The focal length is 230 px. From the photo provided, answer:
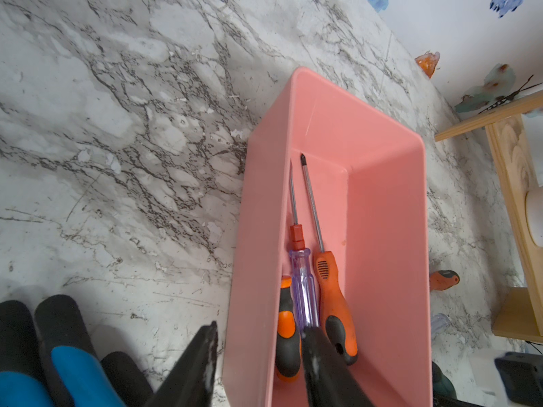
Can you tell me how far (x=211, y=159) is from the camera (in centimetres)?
19.9

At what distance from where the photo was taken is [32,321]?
12.3 cm

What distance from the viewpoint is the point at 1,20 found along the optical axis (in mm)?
136

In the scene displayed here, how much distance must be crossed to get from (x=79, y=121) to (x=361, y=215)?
25.6 cm

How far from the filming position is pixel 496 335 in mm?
449

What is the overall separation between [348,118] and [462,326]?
0.416 meters

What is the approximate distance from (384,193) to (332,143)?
68 mm

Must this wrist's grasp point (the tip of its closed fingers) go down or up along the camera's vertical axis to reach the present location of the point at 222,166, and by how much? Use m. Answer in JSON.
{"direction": "up", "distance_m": 0.083}

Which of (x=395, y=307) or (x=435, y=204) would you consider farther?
(x=435, y=204)

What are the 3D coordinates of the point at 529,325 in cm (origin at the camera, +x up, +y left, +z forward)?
(-20.3, -45.8, 42.8)

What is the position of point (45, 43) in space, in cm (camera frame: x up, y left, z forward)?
(10.1, 15.2, 14.7)

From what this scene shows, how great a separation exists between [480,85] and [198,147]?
0.534 meters

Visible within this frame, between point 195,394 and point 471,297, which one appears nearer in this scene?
point 195,394

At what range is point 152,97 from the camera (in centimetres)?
17.9

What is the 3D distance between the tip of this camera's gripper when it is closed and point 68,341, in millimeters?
103

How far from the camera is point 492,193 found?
534 mm

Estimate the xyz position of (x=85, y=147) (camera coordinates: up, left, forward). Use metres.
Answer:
(0.036, 0.130, 0.152)

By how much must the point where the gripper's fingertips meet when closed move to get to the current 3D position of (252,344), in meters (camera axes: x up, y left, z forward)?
(-0.029, 0.007, 0.044)

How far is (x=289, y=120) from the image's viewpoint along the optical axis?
14.3cm

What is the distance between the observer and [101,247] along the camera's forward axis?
15.0 cm

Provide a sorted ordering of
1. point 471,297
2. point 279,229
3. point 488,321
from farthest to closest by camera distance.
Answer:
point 488,321
point 471,297
point 279,229

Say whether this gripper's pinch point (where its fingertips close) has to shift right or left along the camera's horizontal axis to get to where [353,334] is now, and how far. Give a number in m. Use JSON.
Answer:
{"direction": "right", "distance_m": 0.079}

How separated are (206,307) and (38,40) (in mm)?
211

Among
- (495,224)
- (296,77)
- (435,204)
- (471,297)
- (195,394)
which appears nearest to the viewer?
(195,394)

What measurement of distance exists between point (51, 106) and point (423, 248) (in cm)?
28.9

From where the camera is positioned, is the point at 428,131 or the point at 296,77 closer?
the point at 296,77

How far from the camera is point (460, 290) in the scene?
409 mm
